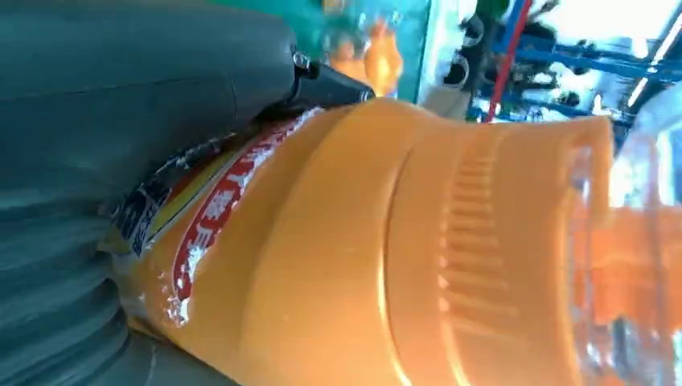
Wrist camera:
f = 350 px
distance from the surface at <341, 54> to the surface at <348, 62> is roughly 1.3 cm
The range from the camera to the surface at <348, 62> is 42.7 cm.
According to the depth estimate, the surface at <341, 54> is 42.4 cm from the camera.
